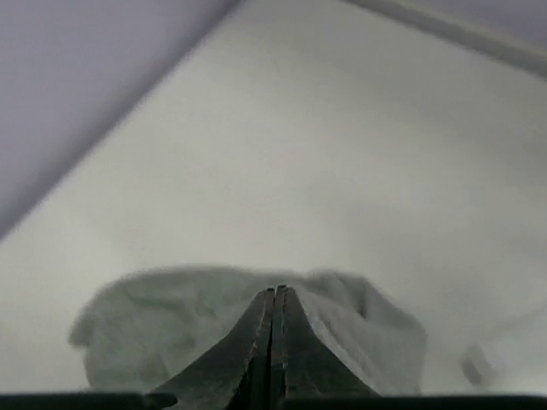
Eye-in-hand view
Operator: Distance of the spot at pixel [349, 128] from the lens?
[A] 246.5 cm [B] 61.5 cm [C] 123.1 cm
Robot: B
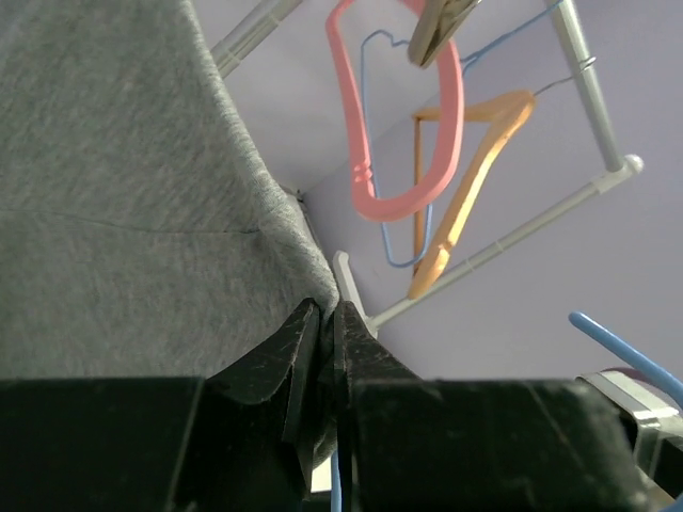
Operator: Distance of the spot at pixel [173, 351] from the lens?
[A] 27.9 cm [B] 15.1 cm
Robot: B
